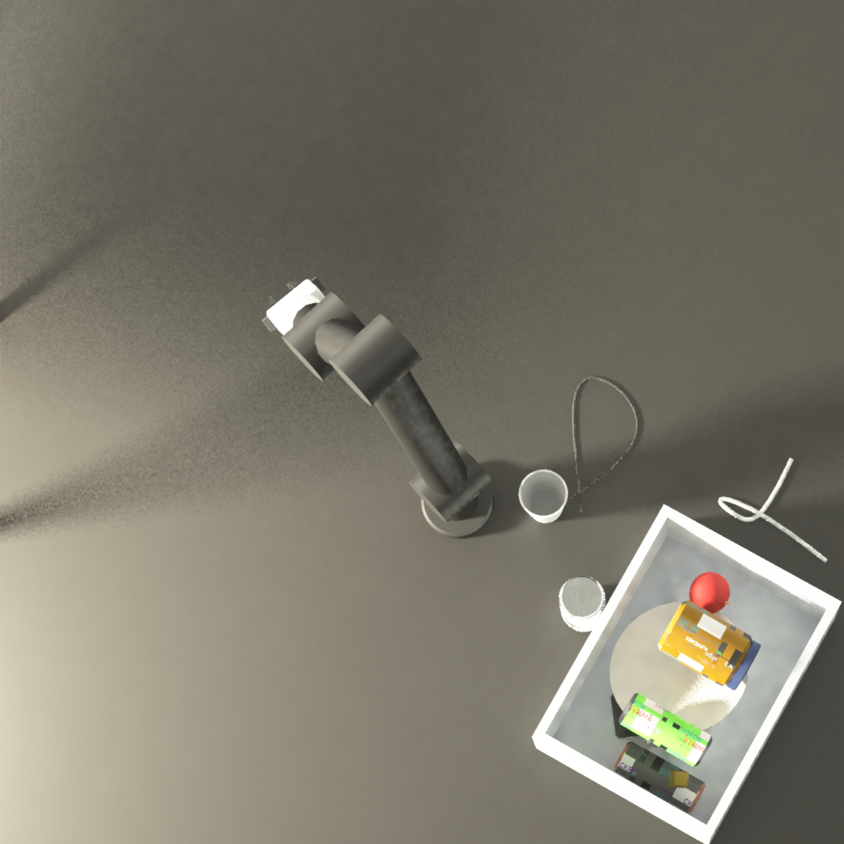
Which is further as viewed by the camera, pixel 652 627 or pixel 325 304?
pixel 652 627

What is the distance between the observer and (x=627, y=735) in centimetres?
479.8

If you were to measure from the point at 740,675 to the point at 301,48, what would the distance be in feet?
4.136

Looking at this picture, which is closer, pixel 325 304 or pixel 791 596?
pixel 325 304

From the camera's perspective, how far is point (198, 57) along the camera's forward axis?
5079mm

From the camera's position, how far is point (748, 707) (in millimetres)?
4801

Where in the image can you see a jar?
(581, 603)

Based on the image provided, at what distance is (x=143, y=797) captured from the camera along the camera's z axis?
15.897 ft

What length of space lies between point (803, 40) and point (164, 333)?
3.679 ft

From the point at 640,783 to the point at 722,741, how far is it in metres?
0.148

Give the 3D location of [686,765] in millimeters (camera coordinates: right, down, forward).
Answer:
(403, 523, 4791)

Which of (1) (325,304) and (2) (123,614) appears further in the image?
(2) (123,614)

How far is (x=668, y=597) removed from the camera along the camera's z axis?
4.844 m

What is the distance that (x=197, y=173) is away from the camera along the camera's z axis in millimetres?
5040

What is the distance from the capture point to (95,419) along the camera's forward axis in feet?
16.310

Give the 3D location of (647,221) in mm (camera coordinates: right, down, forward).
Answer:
(357, -317, 4969)

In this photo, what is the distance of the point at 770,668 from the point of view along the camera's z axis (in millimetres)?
4811

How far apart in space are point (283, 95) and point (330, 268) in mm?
299
